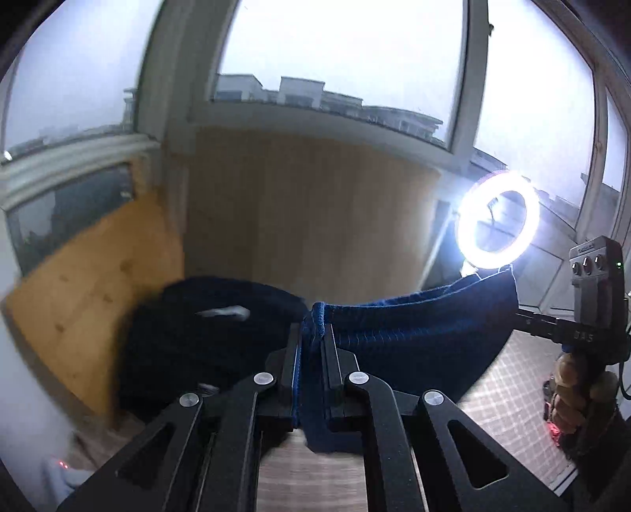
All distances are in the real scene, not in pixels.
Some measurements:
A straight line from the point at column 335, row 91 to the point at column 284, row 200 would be 30.1 cm long.
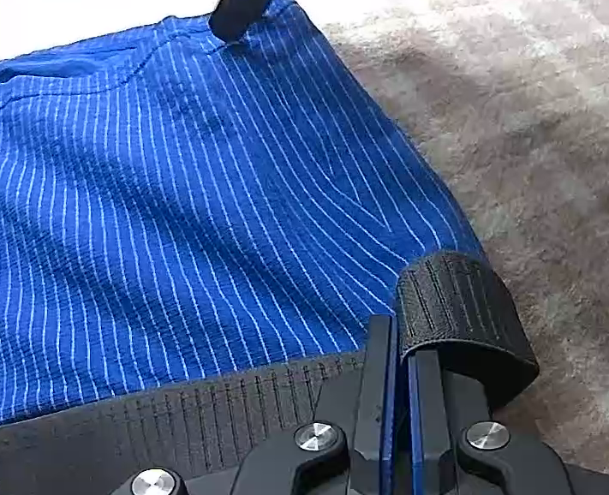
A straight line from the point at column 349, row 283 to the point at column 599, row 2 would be 25.0 cm long.
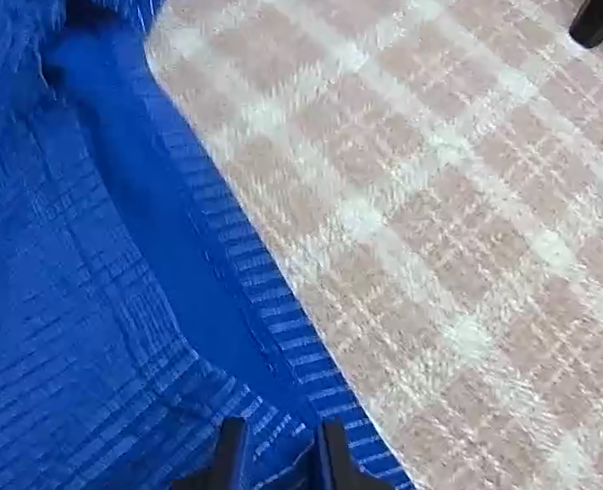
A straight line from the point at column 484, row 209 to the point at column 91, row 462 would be 13.8 cm long.
